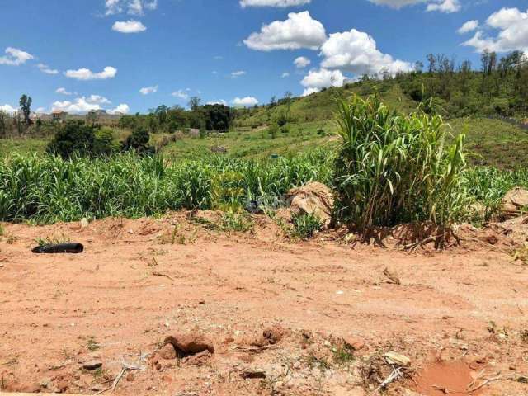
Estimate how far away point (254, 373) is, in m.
2.359
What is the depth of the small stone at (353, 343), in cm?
257.2
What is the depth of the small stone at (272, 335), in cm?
267.8
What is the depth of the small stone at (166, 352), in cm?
254.1
